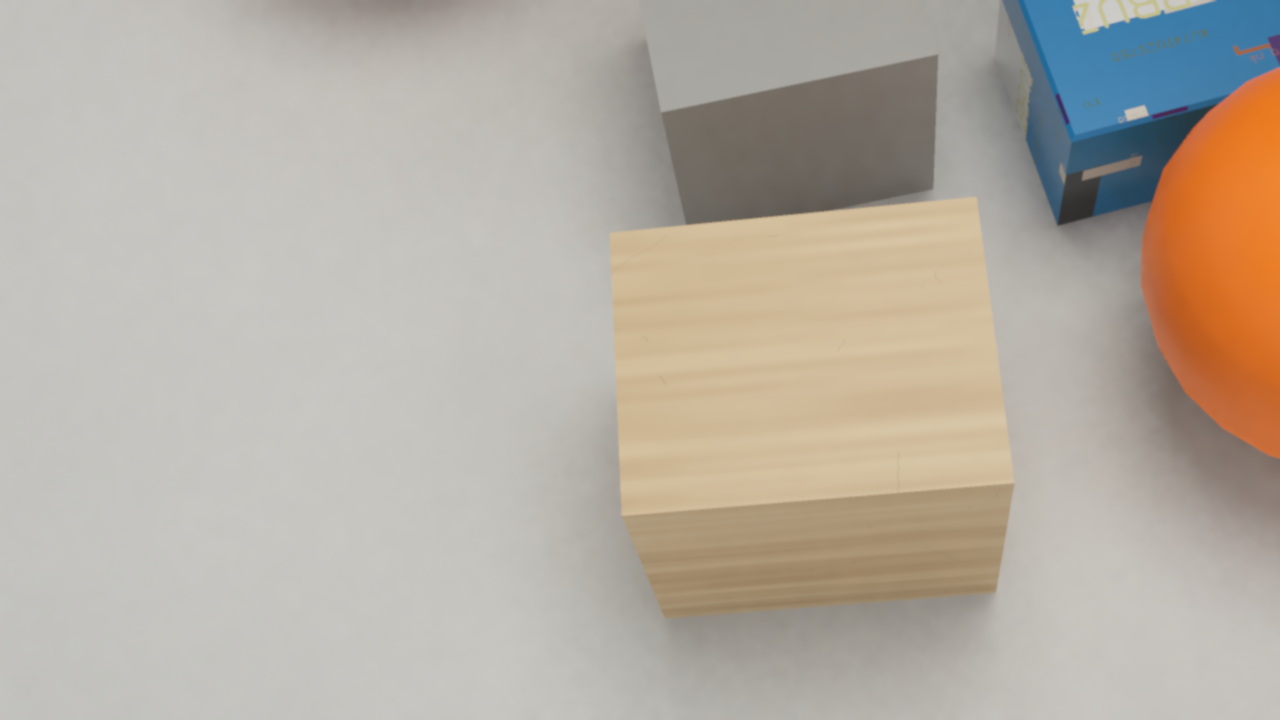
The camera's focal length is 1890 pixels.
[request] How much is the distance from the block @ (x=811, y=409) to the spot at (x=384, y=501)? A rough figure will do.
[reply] 10 cm
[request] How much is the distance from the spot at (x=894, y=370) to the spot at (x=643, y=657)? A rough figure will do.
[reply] 8 cm
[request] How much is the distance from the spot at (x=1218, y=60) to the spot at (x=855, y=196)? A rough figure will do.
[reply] 7 cm
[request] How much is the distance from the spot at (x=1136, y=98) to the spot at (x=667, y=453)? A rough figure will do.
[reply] 11 cm
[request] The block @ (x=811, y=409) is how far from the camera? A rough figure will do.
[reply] 29 cm
